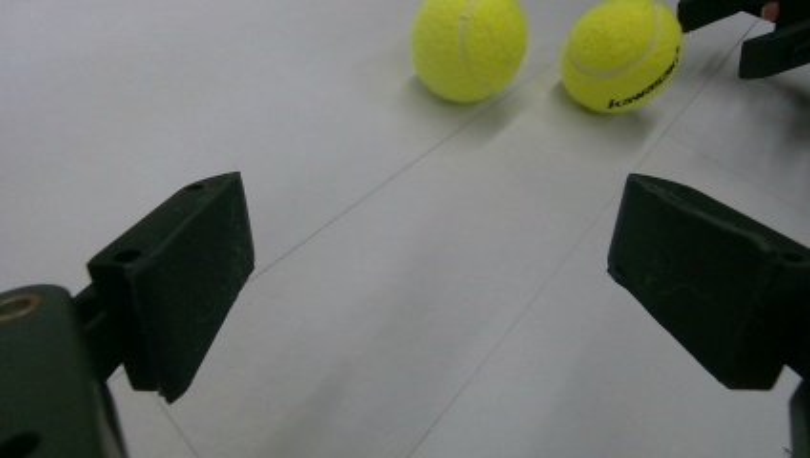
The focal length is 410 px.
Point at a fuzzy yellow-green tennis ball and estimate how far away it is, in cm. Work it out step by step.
Location: (470, 33)
Edge pixels: (413, 51), (524, 51)
Apparent size = 524 − 413 = 111 px
Physical size ≈ 6.1 cm
Distance = focal length × physical size / apparent size = 410 × 6.1 / 111 = 22.5 cm
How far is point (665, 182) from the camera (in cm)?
8.6
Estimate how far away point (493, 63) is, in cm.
22.0
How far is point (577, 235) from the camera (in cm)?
20.9
